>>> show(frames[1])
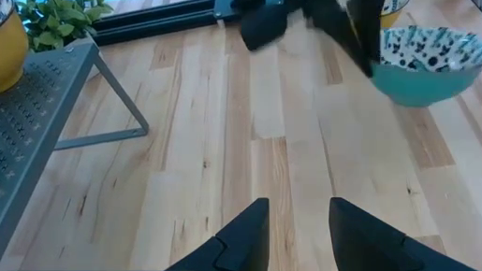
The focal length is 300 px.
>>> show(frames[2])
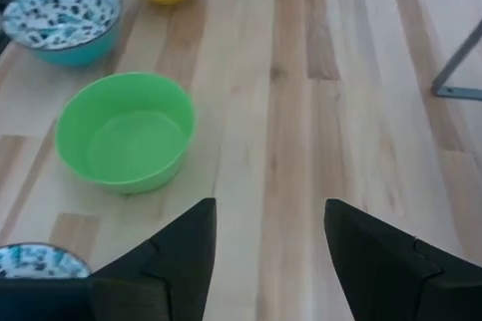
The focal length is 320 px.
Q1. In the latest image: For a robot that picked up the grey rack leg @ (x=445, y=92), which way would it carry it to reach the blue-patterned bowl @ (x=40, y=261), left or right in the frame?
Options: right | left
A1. left

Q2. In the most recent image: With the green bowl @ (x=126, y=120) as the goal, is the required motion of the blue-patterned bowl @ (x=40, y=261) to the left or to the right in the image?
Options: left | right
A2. right

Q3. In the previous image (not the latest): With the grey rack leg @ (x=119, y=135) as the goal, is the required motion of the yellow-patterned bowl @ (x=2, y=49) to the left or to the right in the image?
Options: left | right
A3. right

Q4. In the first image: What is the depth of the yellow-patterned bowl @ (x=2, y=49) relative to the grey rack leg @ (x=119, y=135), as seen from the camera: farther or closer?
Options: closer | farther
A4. closer

